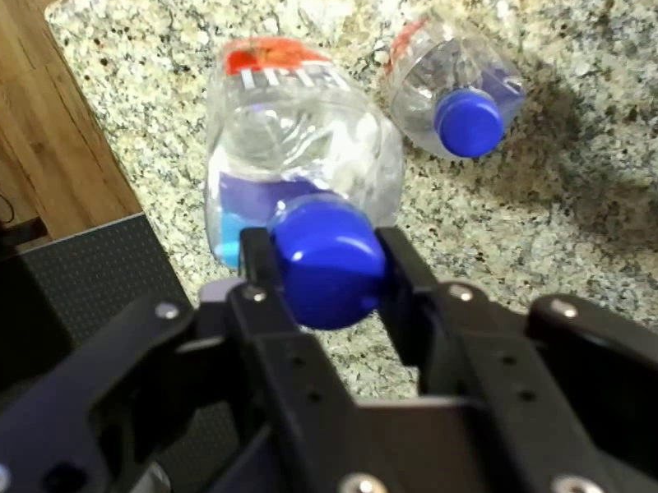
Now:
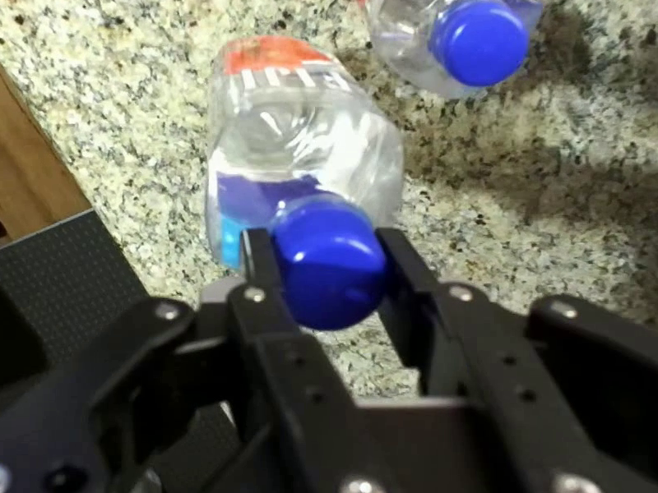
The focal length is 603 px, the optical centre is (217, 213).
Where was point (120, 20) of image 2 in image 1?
[187, 68]
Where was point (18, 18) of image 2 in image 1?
[103, 60]
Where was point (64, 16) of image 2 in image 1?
[141, 62]
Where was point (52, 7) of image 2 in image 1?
[132, 54]
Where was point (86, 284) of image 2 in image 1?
[117, 288]
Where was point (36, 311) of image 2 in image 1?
[68, 309]
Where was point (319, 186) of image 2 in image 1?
moved
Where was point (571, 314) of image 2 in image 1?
on the gripper
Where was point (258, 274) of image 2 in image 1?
on the gripper
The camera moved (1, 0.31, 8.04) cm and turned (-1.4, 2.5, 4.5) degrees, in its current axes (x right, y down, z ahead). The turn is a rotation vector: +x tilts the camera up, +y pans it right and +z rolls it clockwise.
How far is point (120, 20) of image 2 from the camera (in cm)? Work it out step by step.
Match in image 1: (187, 68)
Lens distortion: small
Without the rotation = (187, 68) rotated by (1.4, -2.5, -4.5) degrees = (148, 56)
Disparity in y = 56 − 20 = 36 px
Pixels from centre = 56 − 213 = -157 px
Depth = (focal length × move down − pixels from centre × move ahead) / disparity = (603 × 0.31 − (-157) × 8.04) / 36 = (186.93 − (-1262.28)) / 36 = 1449.21 / 36 = 40.3 cm
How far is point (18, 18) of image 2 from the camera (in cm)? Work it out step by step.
Match in image 1: (103, 60)
Lens distortion: small
Without the rotation = (103, 60) rotated by (1.4, -2.5, -4.5) degrees = (62, 53)
Disparity in x = 62 − 18 = 44 px
Pixels from centre = 62 − 217 = -155 px
Depth = (focal length × move right − pixels from centre × move ahead) / disparity = (603 × 1 − (-155) × 8.04) / 44 = (603 − (-1246.2)) / 44 = 1849.2 / 44 = 42.0 cm
